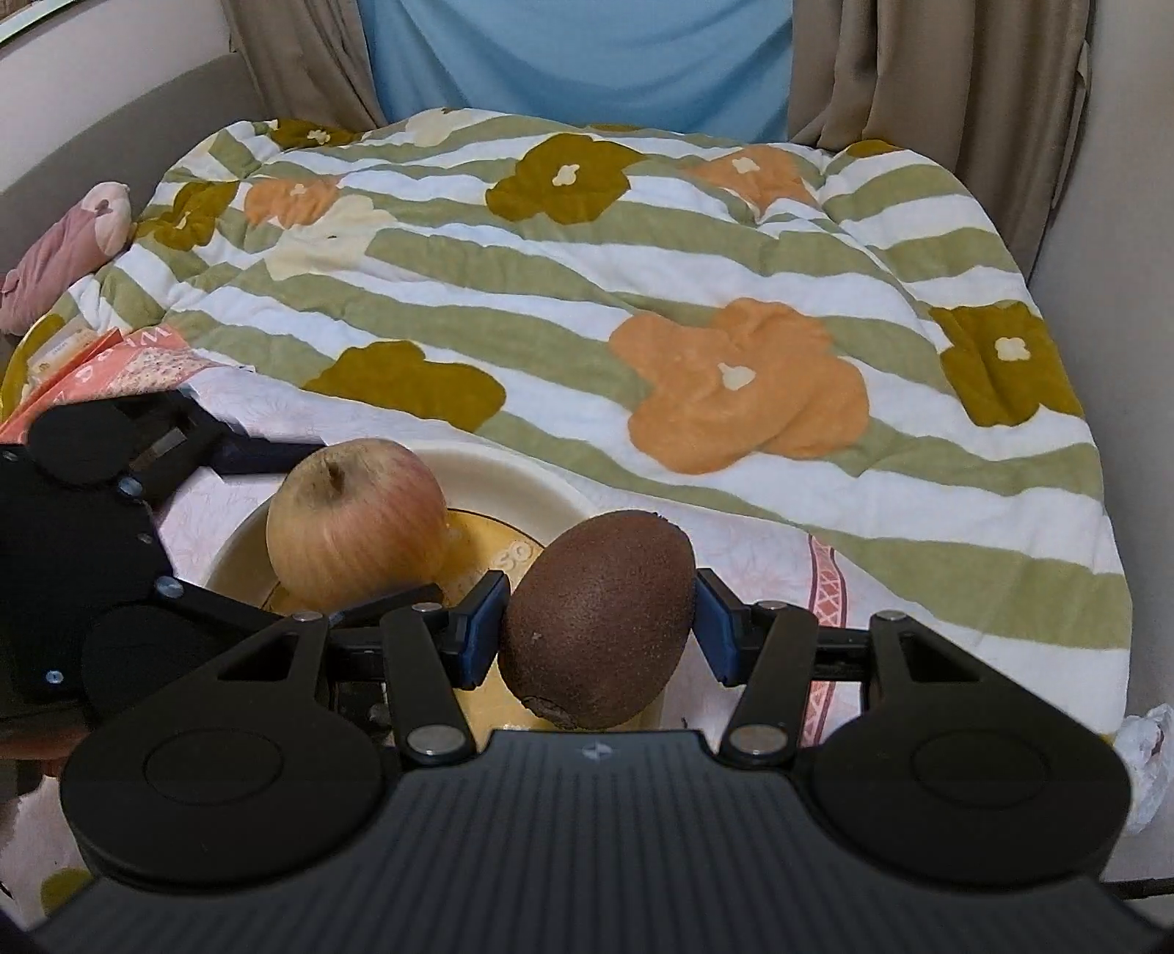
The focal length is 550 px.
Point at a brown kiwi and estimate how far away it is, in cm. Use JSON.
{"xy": [596, 621], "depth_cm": 11.5}
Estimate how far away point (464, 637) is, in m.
0.100
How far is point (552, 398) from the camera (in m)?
0.537
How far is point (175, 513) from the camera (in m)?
0.256
